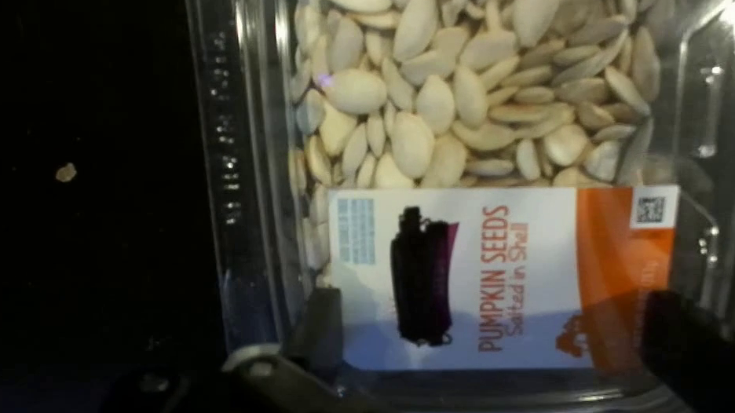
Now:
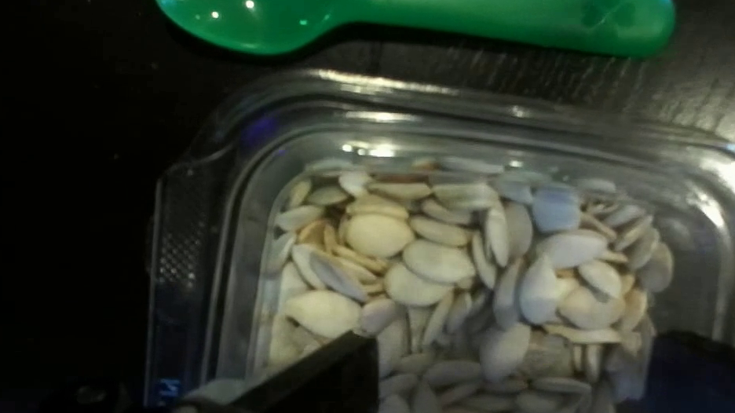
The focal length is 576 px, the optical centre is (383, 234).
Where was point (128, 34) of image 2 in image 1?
out of view
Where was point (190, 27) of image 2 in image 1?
out of view
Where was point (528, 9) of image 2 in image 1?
out of view
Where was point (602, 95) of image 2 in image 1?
out of view
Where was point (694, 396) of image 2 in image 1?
on the gripper
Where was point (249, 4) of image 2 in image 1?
out of view
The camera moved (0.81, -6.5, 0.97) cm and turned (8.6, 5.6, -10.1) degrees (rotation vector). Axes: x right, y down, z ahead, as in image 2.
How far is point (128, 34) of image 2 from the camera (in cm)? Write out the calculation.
Same point in image 1: out of view, so can't triangulate
Estimated depth ~ 18.3 cm
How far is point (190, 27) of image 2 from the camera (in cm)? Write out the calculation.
Same point in image 1: out of view, so can't triangulate
Estimated depth ~ 17.4 cm
